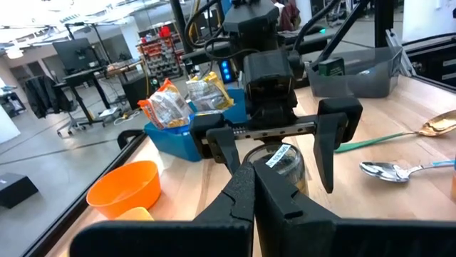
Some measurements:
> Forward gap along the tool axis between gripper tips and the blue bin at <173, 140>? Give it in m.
About 0.346 meters along the axis.
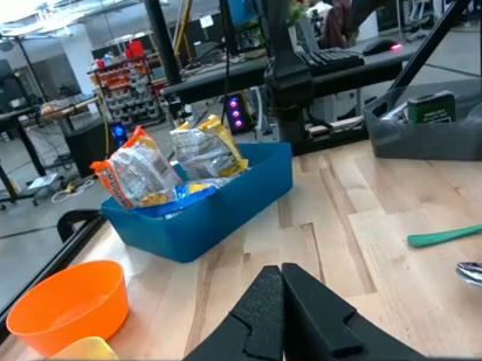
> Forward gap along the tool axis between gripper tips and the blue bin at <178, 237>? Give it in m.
About 0.325 meters along the axis.
